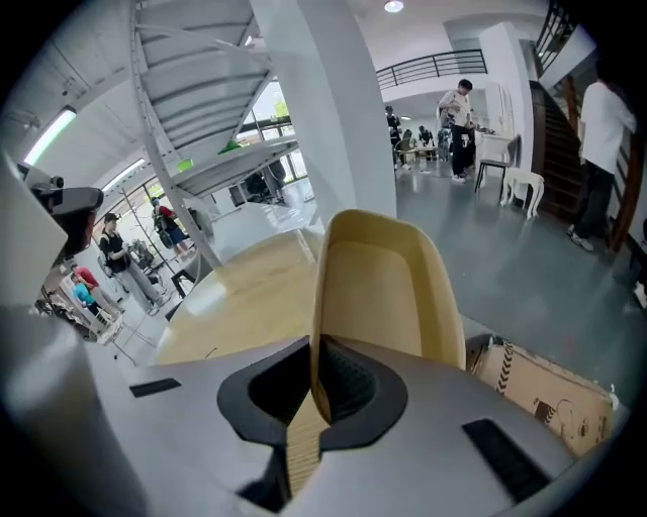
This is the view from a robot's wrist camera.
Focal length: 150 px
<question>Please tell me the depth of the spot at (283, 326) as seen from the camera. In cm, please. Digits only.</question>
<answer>22.6</answer>
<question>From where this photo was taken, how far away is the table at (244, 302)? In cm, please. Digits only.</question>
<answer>29.0</answer>
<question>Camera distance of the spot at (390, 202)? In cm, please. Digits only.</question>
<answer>57.3</answer>
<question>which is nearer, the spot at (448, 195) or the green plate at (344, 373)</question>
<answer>Not in view.</answer>
